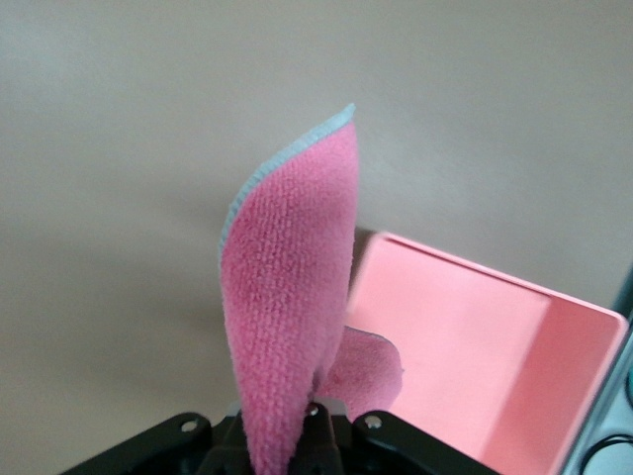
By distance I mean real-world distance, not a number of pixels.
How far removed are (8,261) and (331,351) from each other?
1.631 feet

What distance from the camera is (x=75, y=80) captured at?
429 mm

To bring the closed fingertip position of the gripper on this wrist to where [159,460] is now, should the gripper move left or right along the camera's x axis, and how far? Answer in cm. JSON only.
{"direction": "left", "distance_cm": 3.0}

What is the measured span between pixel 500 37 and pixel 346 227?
0.383m

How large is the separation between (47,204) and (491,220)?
1.685 ft

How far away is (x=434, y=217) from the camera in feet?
1.410

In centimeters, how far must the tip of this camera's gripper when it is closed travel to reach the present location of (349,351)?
5.7

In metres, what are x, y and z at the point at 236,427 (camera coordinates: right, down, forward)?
(-0.023, 0.053, 0.107)

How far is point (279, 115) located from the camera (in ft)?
1.392

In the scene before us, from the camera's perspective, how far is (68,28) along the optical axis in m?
0.422

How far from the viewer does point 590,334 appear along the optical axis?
1.254 feet

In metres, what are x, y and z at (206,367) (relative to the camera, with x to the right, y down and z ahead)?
(-0.137, 0.156, 0.464)

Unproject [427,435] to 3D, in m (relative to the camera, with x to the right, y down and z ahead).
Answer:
(0.030, 0.053, 0.103)

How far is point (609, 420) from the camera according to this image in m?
0.444

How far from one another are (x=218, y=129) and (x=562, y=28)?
1.261 feet

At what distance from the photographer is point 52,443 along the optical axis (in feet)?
1.592

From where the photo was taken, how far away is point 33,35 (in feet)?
1.392

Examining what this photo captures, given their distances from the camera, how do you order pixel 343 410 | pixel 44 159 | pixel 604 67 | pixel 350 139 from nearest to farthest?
1. pixel 343 410
2. pixel 350 139
3. pixel 604 67
4. pixel 44 159

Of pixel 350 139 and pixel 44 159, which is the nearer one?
pixel 350 139

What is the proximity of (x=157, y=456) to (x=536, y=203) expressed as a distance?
1.456 feet

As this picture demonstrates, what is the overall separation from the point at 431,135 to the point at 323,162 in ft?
1.050

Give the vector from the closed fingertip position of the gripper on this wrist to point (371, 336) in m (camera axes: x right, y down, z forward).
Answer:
(0.042, -0.002, 0.061)

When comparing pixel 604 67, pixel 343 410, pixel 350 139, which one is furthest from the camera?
pixel 604 67

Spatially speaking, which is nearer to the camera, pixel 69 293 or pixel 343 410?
pixel 343 410

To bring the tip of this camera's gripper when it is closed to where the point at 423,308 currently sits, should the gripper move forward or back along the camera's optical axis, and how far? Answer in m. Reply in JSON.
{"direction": "forward", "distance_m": 0.274}

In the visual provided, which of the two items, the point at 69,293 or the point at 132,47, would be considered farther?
the point at 69,293

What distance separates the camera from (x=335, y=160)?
0.141 m
